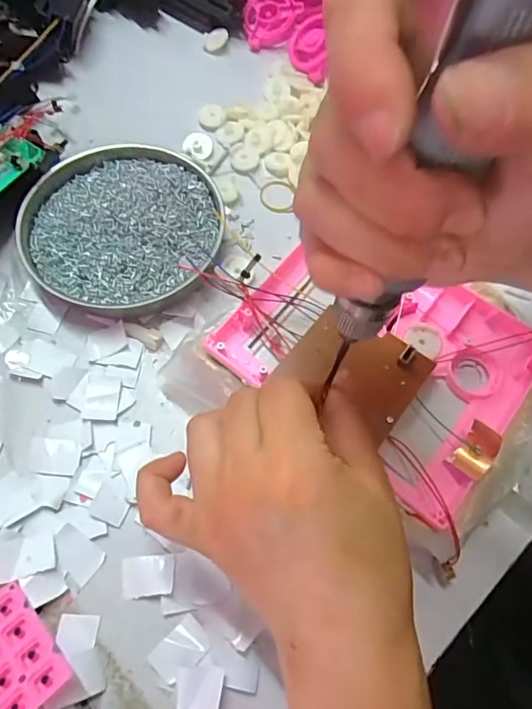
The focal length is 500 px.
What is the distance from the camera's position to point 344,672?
0.610 feet

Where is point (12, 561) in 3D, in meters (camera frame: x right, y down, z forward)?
(-0.135, 0.110, 0.269)

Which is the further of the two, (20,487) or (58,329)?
(58,329)

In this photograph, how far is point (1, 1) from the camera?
1.380ft

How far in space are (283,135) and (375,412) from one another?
0.812ft

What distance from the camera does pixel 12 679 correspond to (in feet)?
0.76

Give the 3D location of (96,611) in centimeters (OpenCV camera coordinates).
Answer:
(-9.1, 13.7, 26.9)

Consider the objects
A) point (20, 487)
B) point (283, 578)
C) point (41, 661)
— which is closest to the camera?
point (283, 578)

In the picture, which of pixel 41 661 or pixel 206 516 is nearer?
pixel 206 516

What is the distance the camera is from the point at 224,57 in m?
0.45

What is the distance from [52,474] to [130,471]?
4.4cm

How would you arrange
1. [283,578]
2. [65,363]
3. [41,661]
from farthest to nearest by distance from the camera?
1. [65,363]
2. [41,661]
3. [283,578]

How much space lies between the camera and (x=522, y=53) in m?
0.10

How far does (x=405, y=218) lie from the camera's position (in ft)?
0.45

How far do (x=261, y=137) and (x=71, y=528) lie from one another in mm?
314

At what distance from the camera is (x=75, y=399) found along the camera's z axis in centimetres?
31.1

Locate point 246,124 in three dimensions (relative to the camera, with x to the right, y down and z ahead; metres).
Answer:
(-0.016, -0.188, 0.410)

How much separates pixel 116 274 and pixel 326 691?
0.27m

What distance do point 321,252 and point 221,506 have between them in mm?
107

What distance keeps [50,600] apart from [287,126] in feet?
1.20

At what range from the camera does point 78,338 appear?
0.33 metres

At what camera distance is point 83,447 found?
299 mm

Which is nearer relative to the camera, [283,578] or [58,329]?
[283,578]
